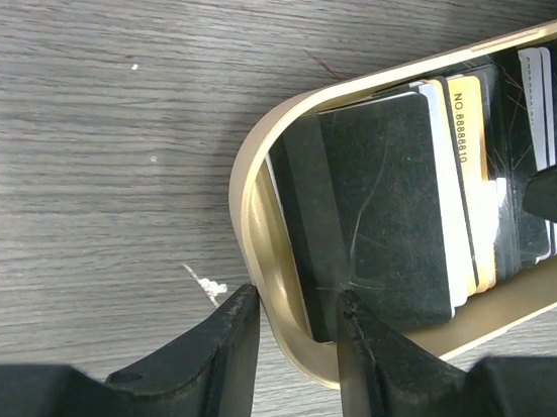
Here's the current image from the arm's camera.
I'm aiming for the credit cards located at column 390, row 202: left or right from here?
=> right
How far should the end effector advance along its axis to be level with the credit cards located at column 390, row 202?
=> 0.025m
